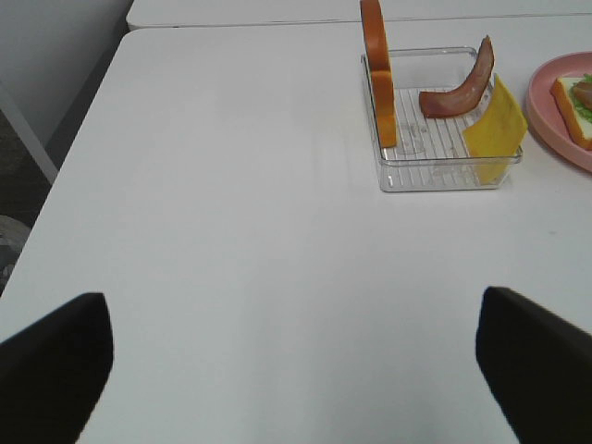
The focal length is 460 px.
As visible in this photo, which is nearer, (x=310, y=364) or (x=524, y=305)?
(x=524, y=305)

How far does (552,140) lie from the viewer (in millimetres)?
487

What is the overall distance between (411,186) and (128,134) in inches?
13.07

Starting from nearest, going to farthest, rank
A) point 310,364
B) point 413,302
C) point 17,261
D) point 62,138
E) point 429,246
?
point 310,364, point 413,302, point 429,246, point 17,261, point 62,138

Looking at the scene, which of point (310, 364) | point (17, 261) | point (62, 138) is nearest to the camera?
point (310, 364)

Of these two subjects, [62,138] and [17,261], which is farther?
[62,138]

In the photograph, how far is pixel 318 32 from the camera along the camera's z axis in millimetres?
675

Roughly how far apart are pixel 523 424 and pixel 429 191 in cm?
38.2

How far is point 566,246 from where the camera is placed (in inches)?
16.53

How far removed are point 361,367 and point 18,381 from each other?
304 mm

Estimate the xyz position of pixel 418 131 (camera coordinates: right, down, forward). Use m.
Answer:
(0.144, -0.081, 0.528)

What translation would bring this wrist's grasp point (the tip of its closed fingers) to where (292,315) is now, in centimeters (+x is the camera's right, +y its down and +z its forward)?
(-0.1, 6.4, 26.3)

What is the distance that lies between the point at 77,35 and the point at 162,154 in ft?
0.933

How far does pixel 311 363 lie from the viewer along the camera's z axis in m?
0.356

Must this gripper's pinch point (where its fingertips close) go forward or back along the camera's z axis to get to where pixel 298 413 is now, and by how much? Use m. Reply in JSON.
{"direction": "forward", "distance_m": 0.211}

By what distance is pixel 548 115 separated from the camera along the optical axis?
530mm

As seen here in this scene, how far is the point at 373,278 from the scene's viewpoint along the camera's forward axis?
0.404 m

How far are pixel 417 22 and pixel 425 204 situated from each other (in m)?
0.356

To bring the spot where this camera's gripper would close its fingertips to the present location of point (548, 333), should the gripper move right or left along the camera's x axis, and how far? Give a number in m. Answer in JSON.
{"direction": "right", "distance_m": 0.051}

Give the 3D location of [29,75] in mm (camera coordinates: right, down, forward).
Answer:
(-335, -160, 583)

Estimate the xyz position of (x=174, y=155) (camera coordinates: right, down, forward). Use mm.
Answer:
(-136, -52, 517)

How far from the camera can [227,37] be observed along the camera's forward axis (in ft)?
2.220

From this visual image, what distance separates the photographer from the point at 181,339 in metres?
0.374

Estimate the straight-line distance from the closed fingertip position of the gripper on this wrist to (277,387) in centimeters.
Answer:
25.0

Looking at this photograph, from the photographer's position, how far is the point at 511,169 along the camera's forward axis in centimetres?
48.5

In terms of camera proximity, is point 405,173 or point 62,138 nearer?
point 405,173

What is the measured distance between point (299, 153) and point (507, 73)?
11.85 inches
